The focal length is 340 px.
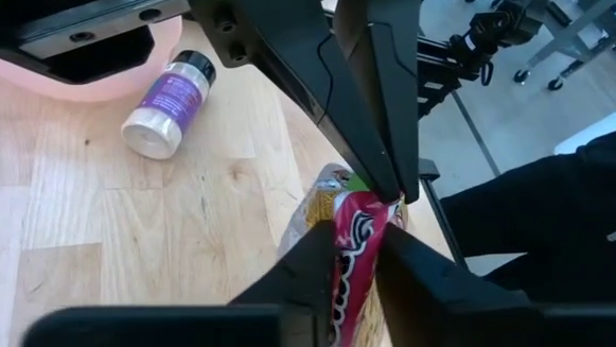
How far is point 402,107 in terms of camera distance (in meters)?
0.097

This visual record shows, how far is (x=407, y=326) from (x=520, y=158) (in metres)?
2.796

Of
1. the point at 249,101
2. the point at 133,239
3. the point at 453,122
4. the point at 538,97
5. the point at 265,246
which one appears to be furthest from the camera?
the point at 538,97

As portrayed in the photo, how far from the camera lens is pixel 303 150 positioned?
0.405m

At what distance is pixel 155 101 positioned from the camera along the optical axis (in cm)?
29.8

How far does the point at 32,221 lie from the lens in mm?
255

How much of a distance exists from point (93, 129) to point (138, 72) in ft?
0.216

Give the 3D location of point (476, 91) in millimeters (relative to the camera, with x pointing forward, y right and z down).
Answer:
(2659, 1332, -645)

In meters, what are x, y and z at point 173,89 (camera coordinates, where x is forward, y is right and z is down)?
(0.313, -0.122, -0.076)

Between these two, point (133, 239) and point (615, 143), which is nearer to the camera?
point (133, 239)

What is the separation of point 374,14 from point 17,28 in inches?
3.77

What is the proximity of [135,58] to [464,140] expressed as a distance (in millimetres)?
2376

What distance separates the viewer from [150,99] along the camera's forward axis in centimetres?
29.9

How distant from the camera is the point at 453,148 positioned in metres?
2.128

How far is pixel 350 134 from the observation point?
9.6cm

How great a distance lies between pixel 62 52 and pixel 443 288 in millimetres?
121

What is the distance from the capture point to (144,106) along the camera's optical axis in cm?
29.2

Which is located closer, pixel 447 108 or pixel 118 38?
pixel 118 38

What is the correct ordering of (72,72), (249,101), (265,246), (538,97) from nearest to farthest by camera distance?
(72,72) < (265,246) < (249,101) < (538,97)

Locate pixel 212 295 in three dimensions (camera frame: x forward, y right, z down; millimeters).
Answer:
(283, -78, 99)

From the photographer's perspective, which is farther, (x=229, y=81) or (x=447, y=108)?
(x=447, y=108)

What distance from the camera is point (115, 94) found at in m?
0.324

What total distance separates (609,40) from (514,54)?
2.542 feet
